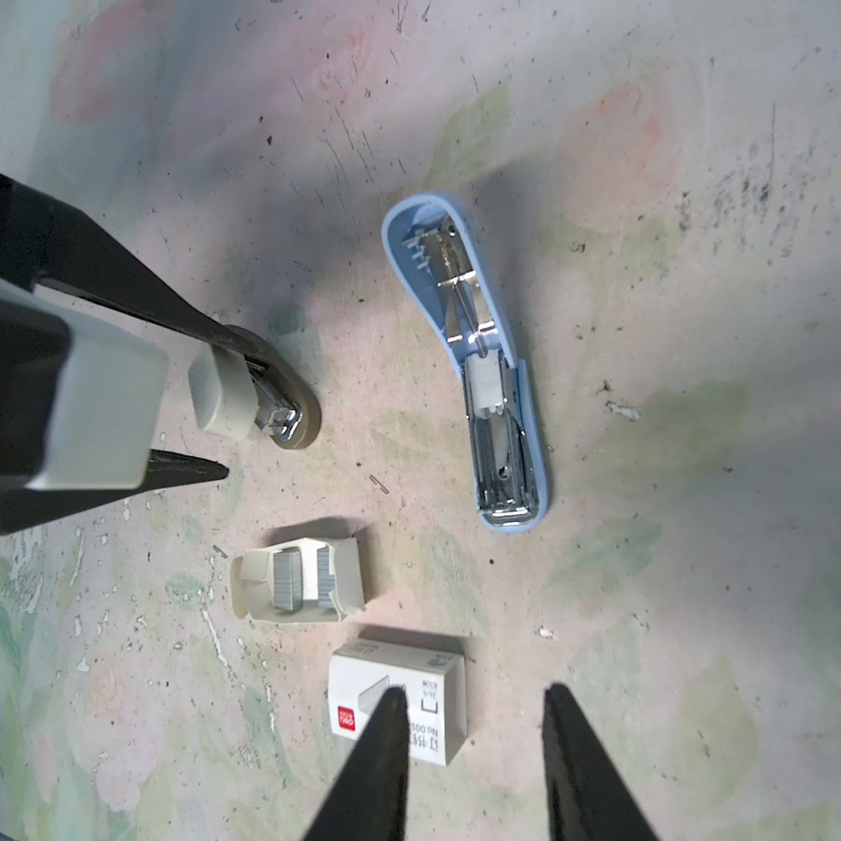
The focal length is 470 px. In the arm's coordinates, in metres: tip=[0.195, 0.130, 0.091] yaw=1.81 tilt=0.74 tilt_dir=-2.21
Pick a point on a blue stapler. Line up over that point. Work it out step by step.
Blue stapler: at (477, 365)
Where the gripper would land: (582, 612)
Gap right in the picture ≈ -0.030 m
Gap up in the picture ≈ 0.081 m
Picture right, in the arm's axes = (cos(yaw), sin(yaw)) = (cos(1.81), sin(1.81)) = (-0.237, 0.972)
Picture up, in the arm's axes = (-sin(yaw), cos(yaw)) = (-0.972, -0.237)
Move = gap right * picture right + gap up * picture up = -0.030 * (-0.237, 0.972) + 0.081 * (-0.972, -0.237) = (-0.072, -0.048) m
Target = tip + move = (0.195, 0.130) + (-0.072, -0.048) = (0.123, 0.082) m
Distance to move = sqrt((-0.072)^2 + (-0.048)^2) = 0.087 m
Lined up before the move (within 0.02 m)? 0.087 >= 0.02, so no
